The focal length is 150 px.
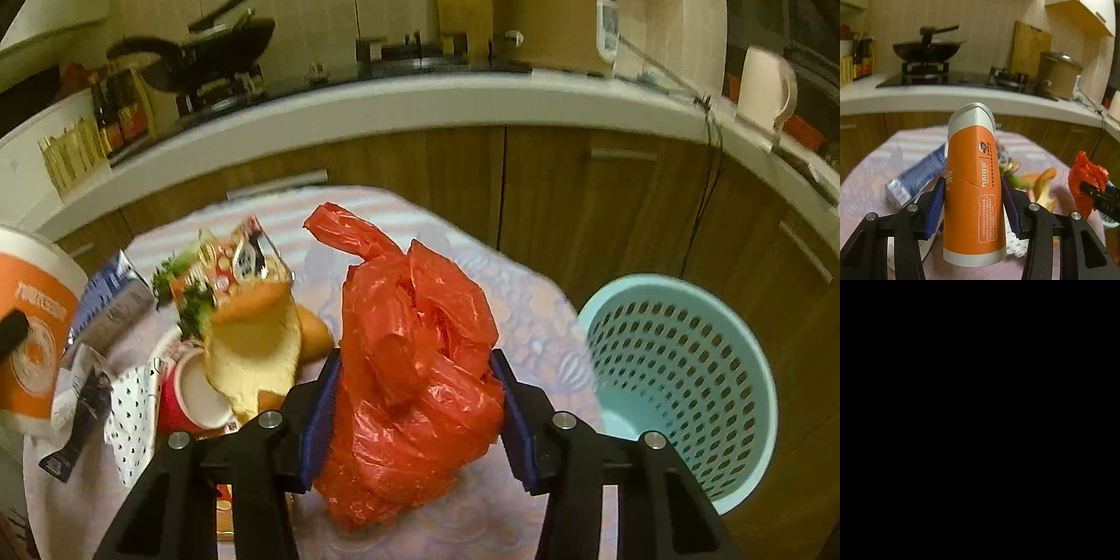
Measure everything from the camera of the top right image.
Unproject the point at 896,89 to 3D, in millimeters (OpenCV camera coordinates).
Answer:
(-248, -154, 362)

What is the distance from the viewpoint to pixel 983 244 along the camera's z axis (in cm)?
7.3

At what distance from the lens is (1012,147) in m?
0.387

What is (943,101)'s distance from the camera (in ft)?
1.218

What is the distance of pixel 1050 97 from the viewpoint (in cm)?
57.0

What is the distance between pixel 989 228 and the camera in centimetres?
8.0

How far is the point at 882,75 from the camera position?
0.580 metres

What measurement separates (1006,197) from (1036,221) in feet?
0.113

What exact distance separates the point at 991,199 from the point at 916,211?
4.9 centimetres

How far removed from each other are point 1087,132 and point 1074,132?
0.116 meters

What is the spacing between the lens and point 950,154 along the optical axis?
0.393 feet

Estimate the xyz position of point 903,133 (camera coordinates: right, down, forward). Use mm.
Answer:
(-204, -18, 347)

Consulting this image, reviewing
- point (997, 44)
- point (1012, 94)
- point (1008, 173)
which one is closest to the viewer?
point (1008, 173)

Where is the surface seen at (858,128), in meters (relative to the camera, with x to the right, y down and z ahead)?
(-0.388, -0.039, 0.342)

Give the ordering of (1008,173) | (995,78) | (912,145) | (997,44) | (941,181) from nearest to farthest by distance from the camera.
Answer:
(941,181) < (1008,173) < (912,145) < (995,78) < (997,44)

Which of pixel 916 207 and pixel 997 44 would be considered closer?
pixel 916 207

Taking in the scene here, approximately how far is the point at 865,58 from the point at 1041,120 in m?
0.939

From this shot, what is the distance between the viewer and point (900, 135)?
0.340 metres

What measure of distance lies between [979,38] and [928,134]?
76.2 centimetres

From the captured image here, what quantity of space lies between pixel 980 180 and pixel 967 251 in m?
0.050

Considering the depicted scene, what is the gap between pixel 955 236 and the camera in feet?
0.255

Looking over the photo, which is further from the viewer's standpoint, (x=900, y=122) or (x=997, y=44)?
(x=997, y=44)

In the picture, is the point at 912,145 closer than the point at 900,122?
Yes
